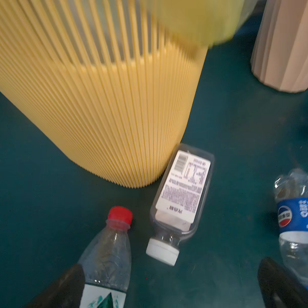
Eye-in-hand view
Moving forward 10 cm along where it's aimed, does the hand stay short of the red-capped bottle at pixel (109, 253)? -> No
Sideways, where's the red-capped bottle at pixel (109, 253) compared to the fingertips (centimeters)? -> Left: 6.4 cm
